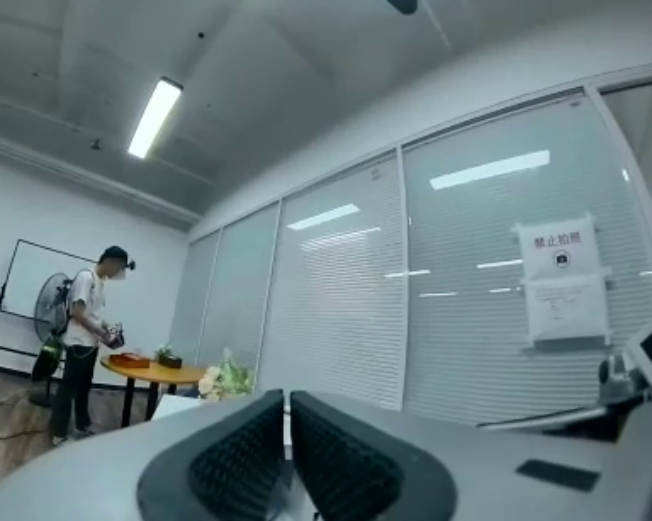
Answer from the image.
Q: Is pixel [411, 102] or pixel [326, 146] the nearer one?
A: Pixel [411, 102].
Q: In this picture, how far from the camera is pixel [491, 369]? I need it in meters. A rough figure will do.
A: 0.9 m.
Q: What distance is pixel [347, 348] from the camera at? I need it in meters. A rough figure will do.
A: 1.4 m.
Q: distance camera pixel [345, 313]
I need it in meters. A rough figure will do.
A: 1.5 m.
